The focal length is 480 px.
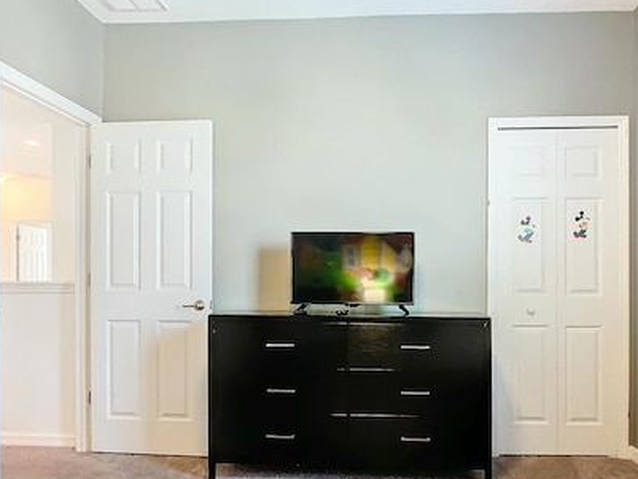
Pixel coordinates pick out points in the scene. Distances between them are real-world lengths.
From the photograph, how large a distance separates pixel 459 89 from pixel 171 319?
2274mm

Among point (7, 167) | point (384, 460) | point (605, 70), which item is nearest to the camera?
point (384, 460)

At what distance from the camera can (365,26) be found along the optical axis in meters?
3.16

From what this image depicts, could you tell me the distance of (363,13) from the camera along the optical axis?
10.3ft

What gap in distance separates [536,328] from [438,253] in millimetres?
766

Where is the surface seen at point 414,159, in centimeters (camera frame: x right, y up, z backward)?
(61, 48, -304)

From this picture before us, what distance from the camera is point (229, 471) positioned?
8.69 ft

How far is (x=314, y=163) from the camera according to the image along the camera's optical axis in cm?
312

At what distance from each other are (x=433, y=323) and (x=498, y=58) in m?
1.74

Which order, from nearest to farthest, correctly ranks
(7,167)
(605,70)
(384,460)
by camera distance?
1. (384,460)
2. (605,70)
3. (7,167)

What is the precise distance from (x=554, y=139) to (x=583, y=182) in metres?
0.32

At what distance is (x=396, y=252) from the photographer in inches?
109

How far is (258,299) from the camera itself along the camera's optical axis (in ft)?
10.1

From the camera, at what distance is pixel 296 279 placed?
2.84 metres

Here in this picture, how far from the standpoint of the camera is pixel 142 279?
3.09m

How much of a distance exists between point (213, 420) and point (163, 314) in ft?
2.60

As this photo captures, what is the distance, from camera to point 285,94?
319 centimetres

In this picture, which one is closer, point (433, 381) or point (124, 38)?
point (433, 381)

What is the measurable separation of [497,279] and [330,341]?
1137 mm

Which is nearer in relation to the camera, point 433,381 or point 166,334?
point 433,381

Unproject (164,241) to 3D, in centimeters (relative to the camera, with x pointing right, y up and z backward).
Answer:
(-94, -3, -310)

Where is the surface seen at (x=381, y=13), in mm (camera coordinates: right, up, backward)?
(399, 1370, -3126)

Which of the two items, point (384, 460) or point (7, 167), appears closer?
point (384, 460)
